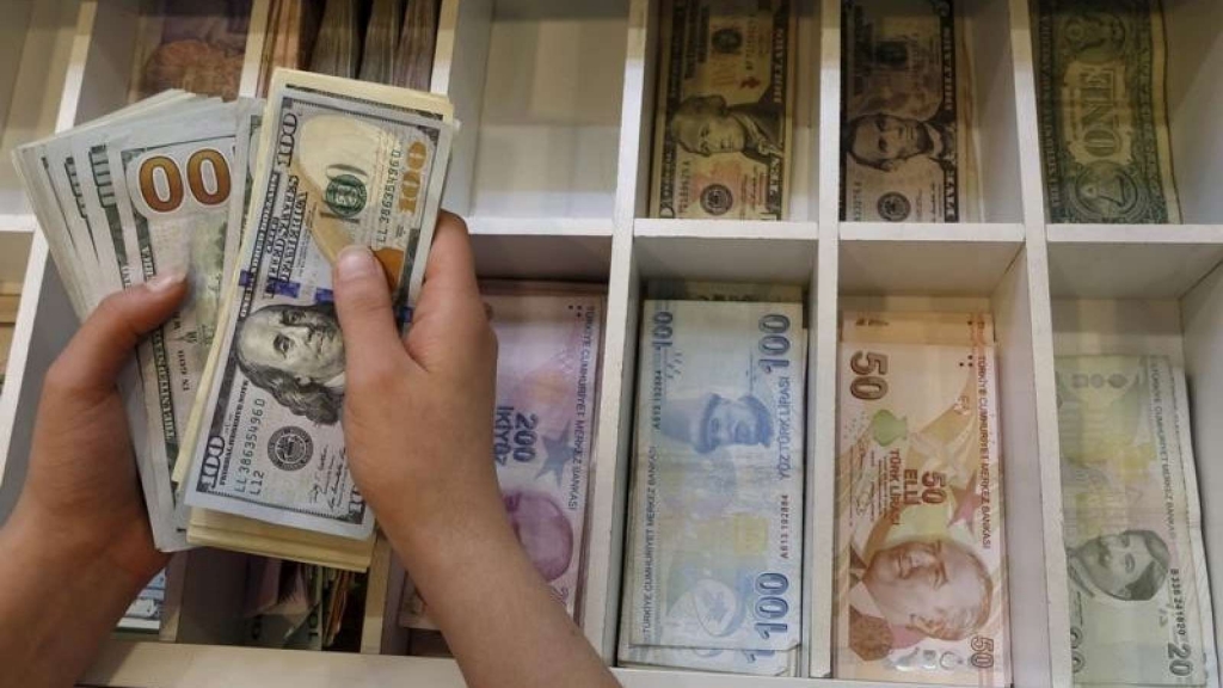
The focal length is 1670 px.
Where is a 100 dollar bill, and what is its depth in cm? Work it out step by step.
Position in the image: (293, 299)
Edge pixels: (252, 516), (366, 86)
Size in the image = √((366 − 252)² + (516 − 86)²) = 445 px
Actual size ≈ 16.0 cm
Depth = focal length × actual size / size in the image = 1670 × 16.0 / 445 = 60.0 cm
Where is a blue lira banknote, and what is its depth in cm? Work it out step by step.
Position in the image: (716, 484)
Edge pixels: (705, 668), (726, 303)
Size in the image = √((726 − 705)² + (668 − 303)²) = 366 px
Actual size ≈ 14.8 cm
Depth = focal length × actual size / size in the image = 1670 × 14.8 / 366 = 67.5 cm
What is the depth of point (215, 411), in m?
0.589
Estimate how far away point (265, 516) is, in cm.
58.7
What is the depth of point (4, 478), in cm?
63.5
